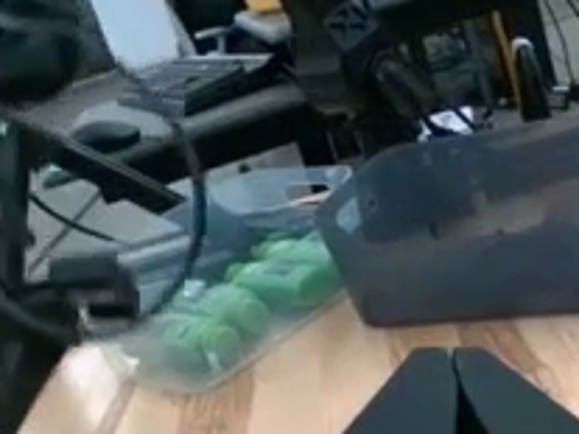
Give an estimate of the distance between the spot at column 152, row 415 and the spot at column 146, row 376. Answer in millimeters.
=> approx. 37mm
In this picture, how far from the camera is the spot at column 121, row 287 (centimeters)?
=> approx. 51.9cm
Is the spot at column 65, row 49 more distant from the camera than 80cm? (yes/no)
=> no
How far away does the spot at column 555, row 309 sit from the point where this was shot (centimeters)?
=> approx. 52.5cm
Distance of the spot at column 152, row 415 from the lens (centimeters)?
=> approx. 57.2cm
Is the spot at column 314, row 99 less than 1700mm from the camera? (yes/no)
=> yes
